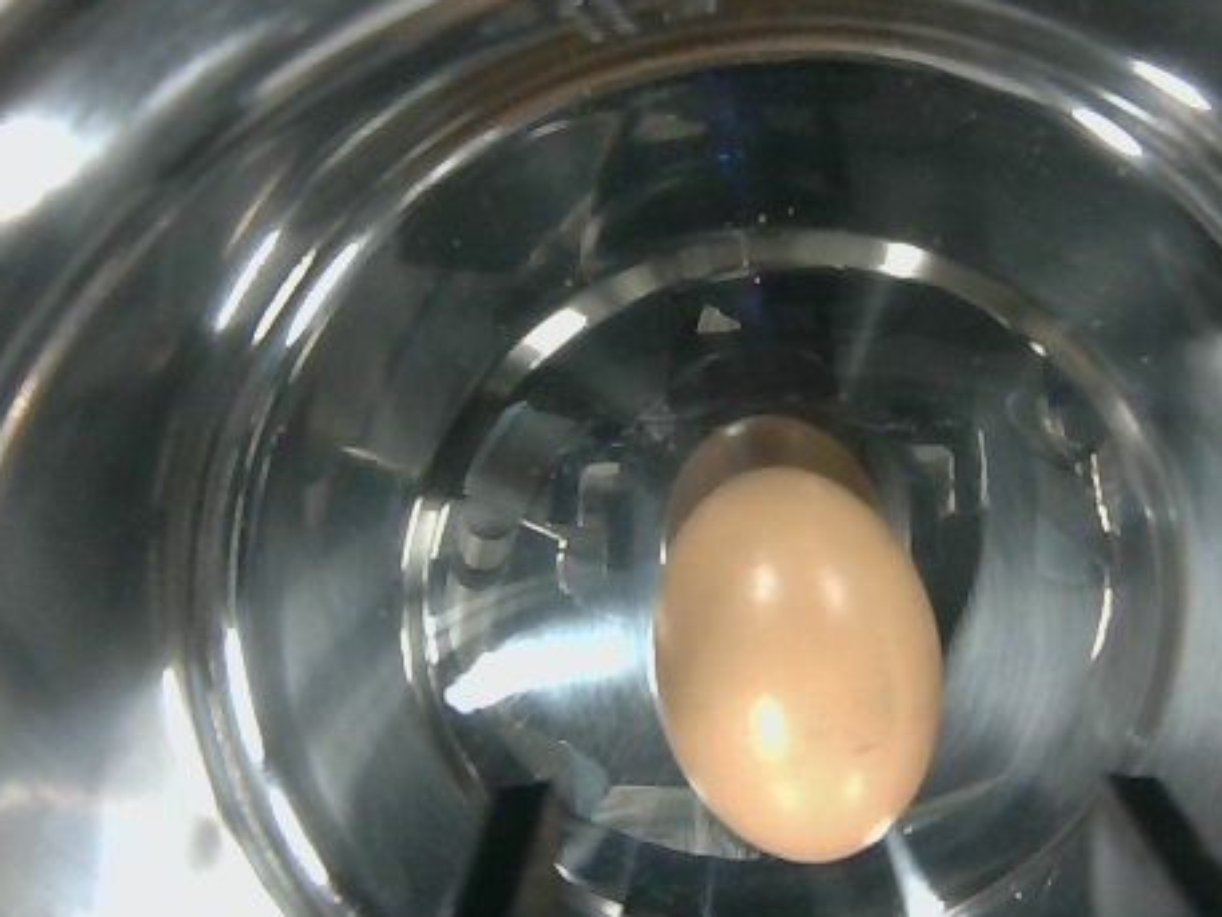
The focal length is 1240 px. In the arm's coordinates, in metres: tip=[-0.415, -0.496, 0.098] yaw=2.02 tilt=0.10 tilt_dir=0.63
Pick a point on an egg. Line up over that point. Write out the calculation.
Egg: at (792, 613)
Spot straight below the gripper: (821, 838)
Error right in the image ≈ -0.004 m
Error up in the image ≈ 0.031 m
Image right, in the arm's axes = (cos(yaw), sin(yaw)) = (cos(2.02), sin(2.02)) = (-0.434, 0.901)
Image up, in the arm's axes = (-sin(yaw), cos(yaw)) = (-0.901, -0.434)
Move = error right · image right + error up · image up = -0.004 · (-0.434, 0.901) + 0.031 · (-0.901, -0.434) = (-0.026, -0.017) m
New position = tip + move = (-0.415, -0.496) + (-0.026, -0.017) = (-0.441, -0.513) m
Distance to move = √((-0.026)² + (-0.017)²) = 0.031 m
Lined up before moving (within 0.02 m)? 0.031 ≥ 0.02, so no
